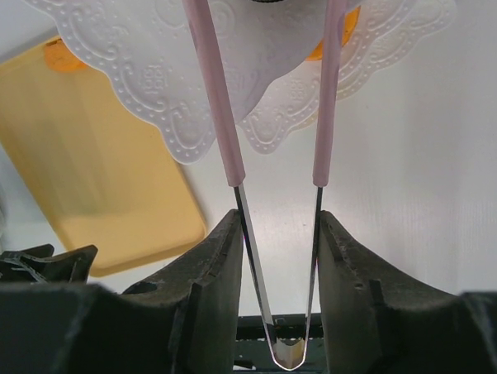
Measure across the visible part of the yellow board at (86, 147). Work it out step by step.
True span ≈ 31.2 cm
Endpoints: (27, 51), (155, 260)
Apparent span = sqrt((155 - 27)^2 + (260 - 51)^2) = 245 px
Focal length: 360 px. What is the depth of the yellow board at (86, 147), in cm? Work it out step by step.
Distance from the camera = focal length * true span / apparent span = 360 * 31.2 / 245 = 45.8 cm
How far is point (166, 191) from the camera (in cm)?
47.0
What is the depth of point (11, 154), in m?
0.484
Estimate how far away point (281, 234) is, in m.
0.468
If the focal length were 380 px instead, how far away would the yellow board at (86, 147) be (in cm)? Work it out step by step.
Distance from the camera = focal length * true span / apparent span = 380 * 31.2 / 245 = 48.4 cm
